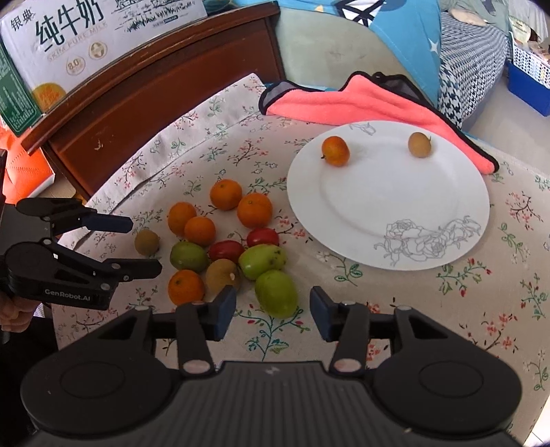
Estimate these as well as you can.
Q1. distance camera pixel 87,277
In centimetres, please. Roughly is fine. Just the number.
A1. 14

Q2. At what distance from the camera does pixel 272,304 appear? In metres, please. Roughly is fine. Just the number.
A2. 0.17

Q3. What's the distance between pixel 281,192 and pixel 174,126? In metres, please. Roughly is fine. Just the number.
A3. 0.23

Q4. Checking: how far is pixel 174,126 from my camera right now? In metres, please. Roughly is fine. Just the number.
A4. 0.36

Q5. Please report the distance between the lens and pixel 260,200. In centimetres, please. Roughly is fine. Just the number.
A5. 23

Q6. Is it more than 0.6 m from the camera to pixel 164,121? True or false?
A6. False

